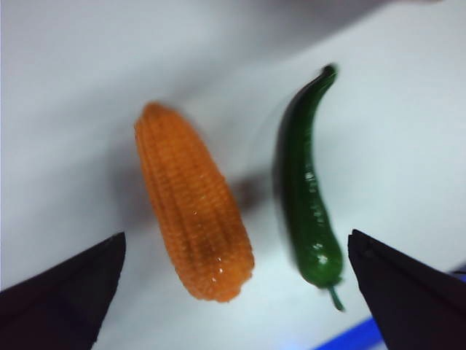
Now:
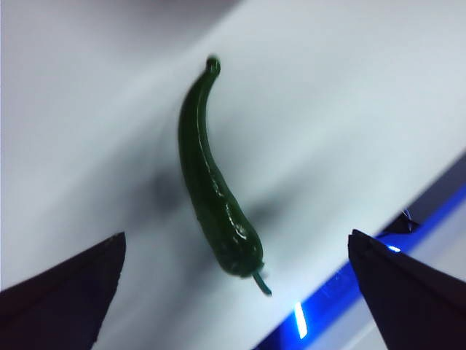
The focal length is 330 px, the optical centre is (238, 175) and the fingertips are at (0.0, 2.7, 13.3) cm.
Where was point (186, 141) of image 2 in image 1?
[294, 142]
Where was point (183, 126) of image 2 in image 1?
[292, 125]
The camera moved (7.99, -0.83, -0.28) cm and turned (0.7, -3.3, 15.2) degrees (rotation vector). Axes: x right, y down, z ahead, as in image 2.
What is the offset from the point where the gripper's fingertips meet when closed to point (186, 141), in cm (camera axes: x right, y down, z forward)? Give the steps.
Match in image 1: (294, 142)
Lens distortion: small
With the camera's turn undone = (294, 142) rotated by (-0.7, 3.3, -15.2) degrees = (303, 130)
Shift in x = 303 - 186 = 117 px
Pixels from centre = 303 - 238 = 65 px
Depth = (focal length × move right - pixels from centre × move ahead) / shift = (330 × 7.99 - 65 × (-0.28)) / 117 = (2636.7 - (-18.2)) / 117 = 2654.9 / 117 = 22.7 cm
Right of the camera = (x - centre x) × depth / focal length = (186 - 238) × 22.7 / 330 = -3.6 cm
Down from the camera = (y - centre y) × depth / focal length = (141 - 175) × 22.7 / 330 = -2.3 cm
Offset = (right, down, depth) - fingertips = (-3.6, -2.3, 22.7) - (0.0, 2.7, 13.3) = (-3.6, -5.0, 9.4) cm
Would the fingertips close on that exact spot? no
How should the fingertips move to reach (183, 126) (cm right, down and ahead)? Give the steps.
Match in image 1: (292, 125)
Lens distortion: small
With the camera's turn undone = (292, 125) rotated by (-0.7, 3.3, -15.2) degrees = (297, 114)
Shift in x = 297 - 183 = 114 px
Pixels from centre = 297 - 238 = 59 px
Depth = (focal length × move right - pixels from centre × move ahead) / shift = (330 × 7.99 - 59 × (-0.28)) / 114 = (2636.7 - (-16.52)) / 114 = 2653.22 / 114 = 23.3 cm
Right of the camera = (x - centre x) × depth / focal length = (183 - 238) × 23.3 / 330 = -3.9 cm
Down from the camera = (y - centre y) × depth / focal length = (126 - 175) × 23.3 / 330 = -3.5 cm
Offset = (right, down, depth) - fingertips = (-3.9, -3.5, 23.3) - (0.0, 2.7, 13.3) = (-3.9, -6.2, 10.0) cm
Would the fingertips close on that exact spot? no
